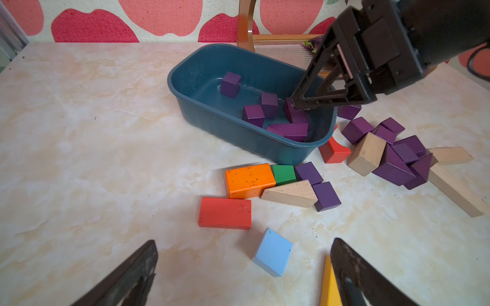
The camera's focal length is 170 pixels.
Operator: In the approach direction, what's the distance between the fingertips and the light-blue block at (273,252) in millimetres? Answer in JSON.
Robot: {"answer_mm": 45}
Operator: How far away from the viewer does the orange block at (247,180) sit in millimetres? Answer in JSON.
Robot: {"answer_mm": 208}
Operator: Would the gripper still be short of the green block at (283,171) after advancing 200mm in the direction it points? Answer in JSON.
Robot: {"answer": false}
